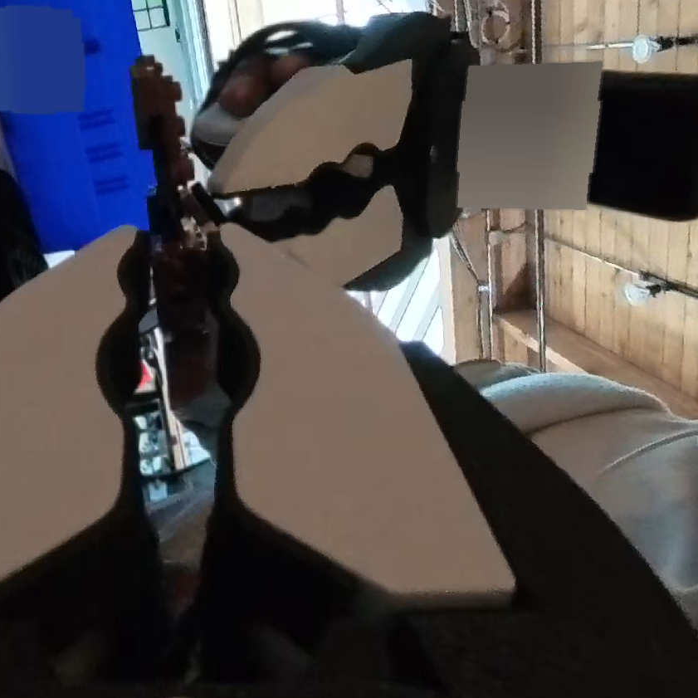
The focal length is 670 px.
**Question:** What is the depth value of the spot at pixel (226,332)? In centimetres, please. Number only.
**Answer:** 10.1

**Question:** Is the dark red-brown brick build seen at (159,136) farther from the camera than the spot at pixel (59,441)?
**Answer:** yes

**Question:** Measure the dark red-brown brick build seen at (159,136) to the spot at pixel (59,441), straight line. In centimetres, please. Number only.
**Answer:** 8.5

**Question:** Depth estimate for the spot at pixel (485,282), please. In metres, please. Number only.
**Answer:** 4.895

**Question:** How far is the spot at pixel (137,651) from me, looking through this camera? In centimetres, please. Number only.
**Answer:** 12.6

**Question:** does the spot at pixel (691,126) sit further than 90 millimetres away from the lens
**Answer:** yes

